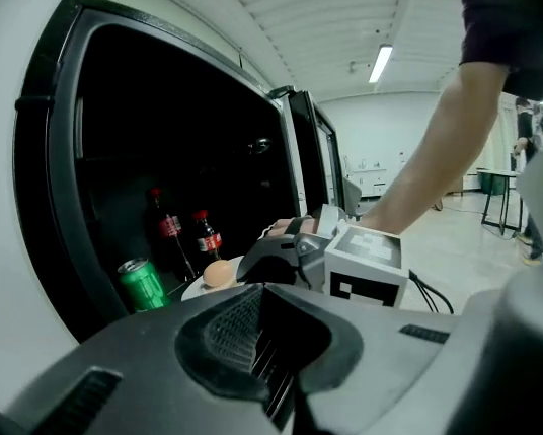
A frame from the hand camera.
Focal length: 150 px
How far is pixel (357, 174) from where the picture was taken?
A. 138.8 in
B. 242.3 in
A
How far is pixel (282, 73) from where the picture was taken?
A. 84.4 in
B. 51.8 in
A
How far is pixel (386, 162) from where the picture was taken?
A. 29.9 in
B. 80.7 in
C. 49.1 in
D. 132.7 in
D
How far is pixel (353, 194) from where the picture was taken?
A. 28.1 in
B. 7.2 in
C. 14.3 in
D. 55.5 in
D
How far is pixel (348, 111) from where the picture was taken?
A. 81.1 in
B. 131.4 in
B
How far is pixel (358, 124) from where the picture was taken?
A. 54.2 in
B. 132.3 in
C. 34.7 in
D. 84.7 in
B
